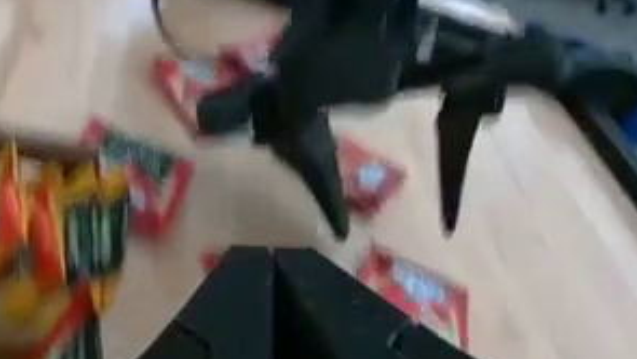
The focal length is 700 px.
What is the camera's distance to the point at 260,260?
0.314 feet

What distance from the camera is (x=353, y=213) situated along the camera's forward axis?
0.438 meters

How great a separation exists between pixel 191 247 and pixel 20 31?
19.5cm

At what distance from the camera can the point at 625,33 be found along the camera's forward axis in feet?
12.945

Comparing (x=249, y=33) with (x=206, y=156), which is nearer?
(x=206, y=156)

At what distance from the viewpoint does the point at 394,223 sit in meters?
0.447

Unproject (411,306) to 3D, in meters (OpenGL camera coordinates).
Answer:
(0.047, -0.067, -0.390)

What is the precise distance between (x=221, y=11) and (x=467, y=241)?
0.264 metres

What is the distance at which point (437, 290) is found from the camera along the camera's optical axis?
0.410 meters

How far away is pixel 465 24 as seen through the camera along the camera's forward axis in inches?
28.34

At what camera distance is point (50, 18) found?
0.449 metres

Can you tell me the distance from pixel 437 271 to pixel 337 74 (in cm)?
17.0

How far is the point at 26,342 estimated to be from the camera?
0.226 metres

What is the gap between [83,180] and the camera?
262 millimetres

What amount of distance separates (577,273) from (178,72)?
29.6 centimetres

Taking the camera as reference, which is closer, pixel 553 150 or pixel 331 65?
pixel 331 65

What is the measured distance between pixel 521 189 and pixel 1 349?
417mm

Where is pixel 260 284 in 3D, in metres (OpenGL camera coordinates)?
(-0.007, -0.013, -0.087)

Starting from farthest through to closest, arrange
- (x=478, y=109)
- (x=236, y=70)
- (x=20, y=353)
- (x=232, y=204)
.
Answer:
(x=236, y=70)
(x=232, y=204)
(x=478, y=109)
(x=20, y=353)

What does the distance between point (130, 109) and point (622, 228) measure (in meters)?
0.383

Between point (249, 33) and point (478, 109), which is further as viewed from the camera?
point (249, 33)

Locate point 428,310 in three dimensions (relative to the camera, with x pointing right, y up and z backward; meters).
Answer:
(0.057, -0.069, -0.394)

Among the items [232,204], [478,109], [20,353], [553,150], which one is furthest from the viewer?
[553,150]
